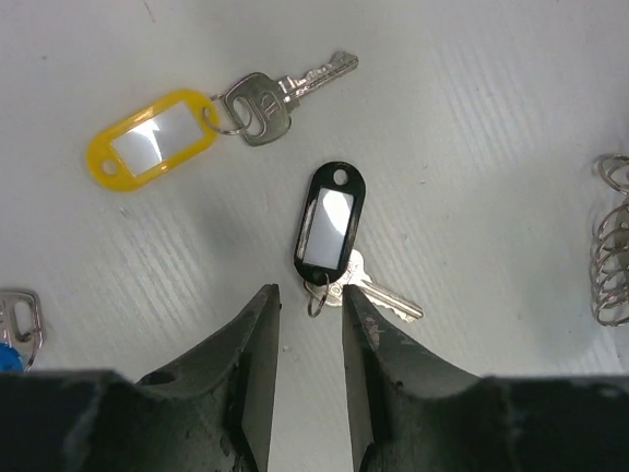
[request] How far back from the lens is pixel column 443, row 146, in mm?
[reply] 172 mm
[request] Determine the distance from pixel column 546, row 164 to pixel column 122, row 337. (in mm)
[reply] 186 mm
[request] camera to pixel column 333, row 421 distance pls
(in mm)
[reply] 179 mm
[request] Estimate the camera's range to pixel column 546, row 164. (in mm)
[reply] 180 mm
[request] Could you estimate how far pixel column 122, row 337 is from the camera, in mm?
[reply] 160 mm
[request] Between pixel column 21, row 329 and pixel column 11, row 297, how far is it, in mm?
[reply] 12 mm
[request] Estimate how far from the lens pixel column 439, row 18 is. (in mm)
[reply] 165 mm
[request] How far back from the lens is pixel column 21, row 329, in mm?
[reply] 153 mm
